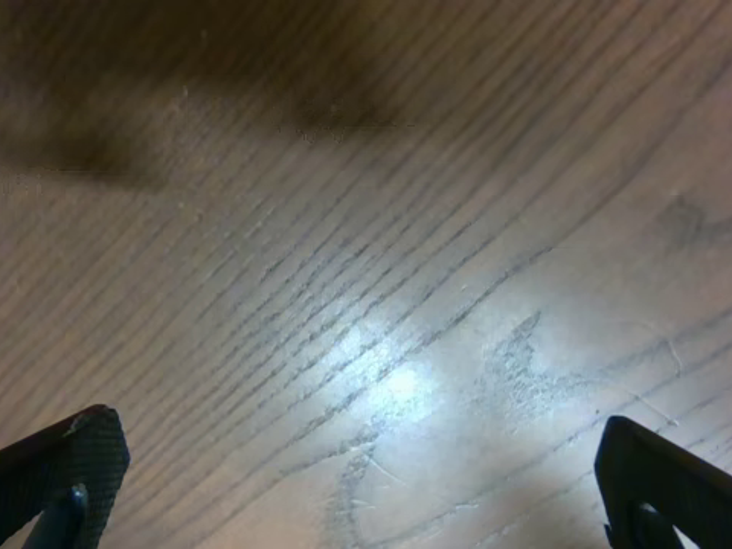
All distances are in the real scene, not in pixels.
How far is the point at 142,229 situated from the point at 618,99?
0.143m

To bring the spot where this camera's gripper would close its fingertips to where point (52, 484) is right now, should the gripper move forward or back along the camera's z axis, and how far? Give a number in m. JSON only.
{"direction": "back", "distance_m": 0.021}

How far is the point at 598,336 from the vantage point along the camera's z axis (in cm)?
17.1

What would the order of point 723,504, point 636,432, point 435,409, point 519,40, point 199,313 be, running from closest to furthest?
1. point 723,504
2. point 636,432
3. point 519,40
4. point 199,313
5. point 435,409

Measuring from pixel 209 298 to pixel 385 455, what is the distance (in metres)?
0.086

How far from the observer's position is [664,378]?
18.0 cm

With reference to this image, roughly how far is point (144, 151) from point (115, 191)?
15 millimetres

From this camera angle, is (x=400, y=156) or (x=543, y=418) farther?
(x=543, y=418)

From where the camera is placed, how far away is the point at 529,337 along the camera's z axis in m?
0.169

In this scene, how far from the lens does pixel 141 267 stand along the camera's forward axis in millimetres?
148

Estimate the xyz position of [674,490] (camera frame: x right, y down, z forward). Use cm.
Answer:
(4.6, 3.2, 7.4)

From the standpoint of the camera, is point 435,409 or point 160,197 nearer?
point 160,197

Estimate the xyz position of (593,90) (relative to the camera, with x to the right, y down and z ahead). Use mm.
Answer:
(65, -52, 141)

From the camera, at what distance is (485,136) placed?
14.3cm

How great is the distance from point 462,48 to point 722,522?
0.118 m

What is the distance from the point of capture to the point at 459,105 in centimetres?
13.9

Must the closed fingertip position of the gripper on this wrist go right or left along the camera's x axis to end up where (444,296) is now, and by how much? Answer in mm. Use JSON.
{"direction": "right", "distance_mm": 28}

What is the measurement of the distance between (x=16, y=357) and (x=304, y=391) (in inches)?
3.69

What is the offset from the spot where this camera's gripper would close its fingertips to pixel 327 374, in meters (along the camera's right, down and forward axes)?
(-0.011, -0.001, 0.073)

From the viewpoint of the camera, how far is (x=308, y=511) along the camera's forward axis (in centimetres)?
18.9

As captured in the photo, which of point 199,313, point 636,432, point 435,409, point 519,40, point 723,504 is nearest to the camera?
point 723,504

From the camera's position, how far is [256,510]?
186mm

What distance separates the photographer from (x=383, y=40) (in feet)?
0.431

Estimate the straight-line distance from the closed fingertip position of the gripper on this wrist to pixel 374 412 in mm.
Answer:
81

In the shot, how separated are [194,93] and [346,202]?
0.051 metres

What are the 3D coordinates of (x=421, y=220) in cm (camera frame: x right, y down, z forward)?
(1.7, -1.6, 15.1)

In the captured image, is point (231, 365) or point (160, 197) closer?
point (160, 197)
